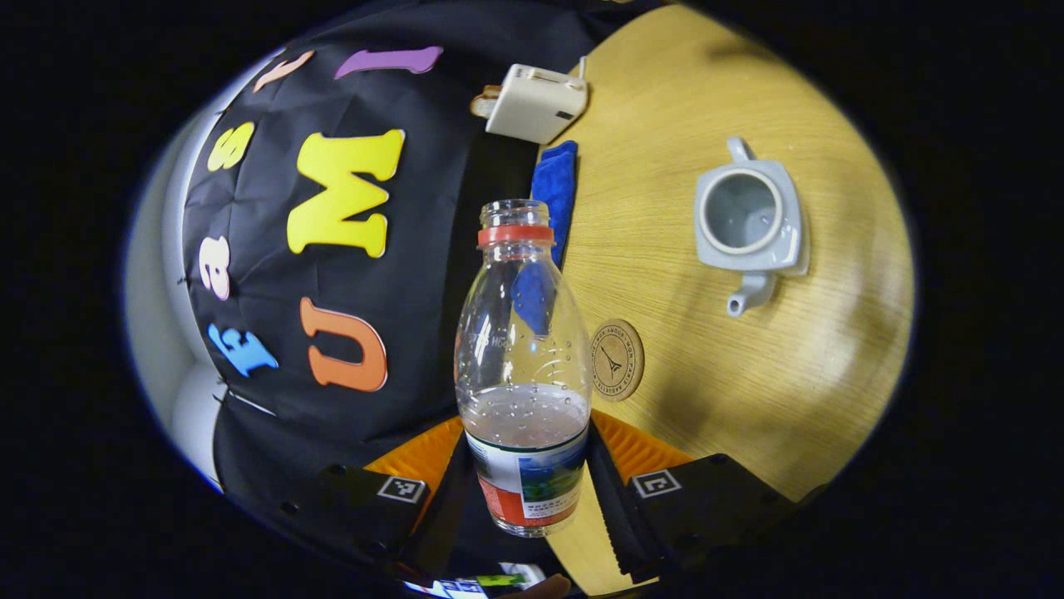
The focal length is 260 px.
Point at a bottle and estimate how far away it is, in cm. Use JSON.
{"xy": [522, 346], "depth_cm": 9.1}
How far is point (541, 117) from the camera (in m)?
0.37
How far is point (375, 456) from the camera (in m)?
0.59
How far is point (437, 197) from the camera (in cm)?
51.1
